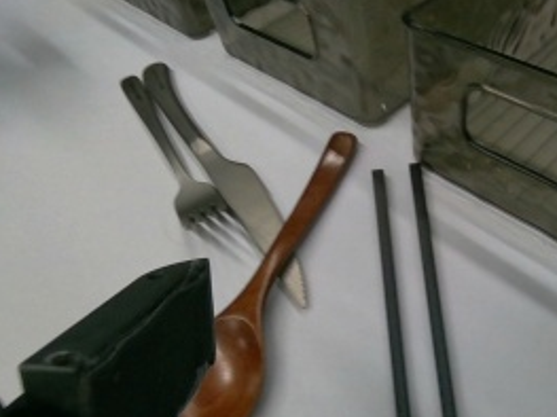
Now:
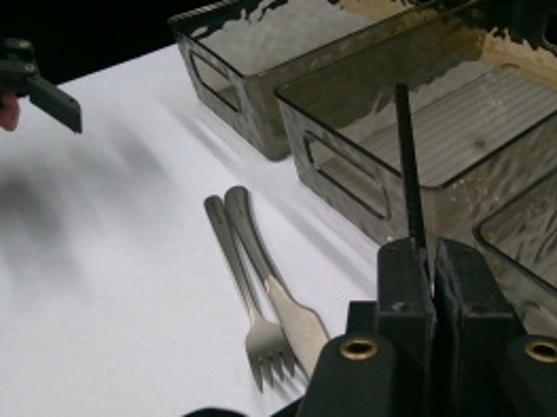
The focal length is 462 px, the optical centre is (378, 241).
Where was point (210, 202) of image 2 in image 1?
[127, 82]
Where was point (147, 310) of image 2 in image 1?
[62, 189]
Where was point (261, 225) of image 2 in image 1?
[185, 96]
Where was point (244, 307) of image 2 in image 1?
[172, 173]
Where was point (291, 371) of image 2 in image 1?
[224, 222]
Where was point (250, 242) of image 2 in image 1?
[174, 111]
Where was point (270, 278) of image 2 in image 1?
[196, 140]
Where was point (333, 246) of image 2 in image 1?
[265, 106]
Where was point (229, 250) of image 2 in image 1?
[151, 123]
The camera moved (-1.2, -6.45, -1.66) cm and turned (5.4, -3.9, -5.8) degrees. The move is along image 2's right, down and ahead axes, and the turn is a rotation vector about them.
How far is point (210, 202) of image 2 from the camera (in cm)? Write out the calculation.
Match in image 1: (127, 82)
Lens distortion: small
Corrected for the turn = (127, 82) rotated by (-5.4, 3.9, 5.8) degrees = (187, 112)
Parallax in y = 112 - 202 = -90 px
Pixels from centre = 112 - 241 = -129 px
Depth = (focal length * move down - pixels from centre * move ahead) / parallax = (462 * (-6.45) - (-129) * (-1.66)) / (-90) = (-2979.9 - 214.14) / (-90) = -3194.04 / (-90) = 35.5 cm
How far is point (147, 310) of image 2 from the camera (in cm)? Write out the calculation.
Match in image 1: (62, 189)
Lens distortion: small
Corrected for the turn = (62, 189) rotated by (-5.4, 3.9, 5.8) degrees = (113, 205)
Parallax in y = 205 - 310 = -105 px
Pixels from centre = 205 - 241 = -36 px
Depth = (focal length * move down - pixels from centre * move ahead) / parallax = (462 * (-6.45) - (-36) * (-1.66)) / (-105) = (-2979.9 - 59.76) / (-105) = -3039.66 / (-105) = 28.9 cm
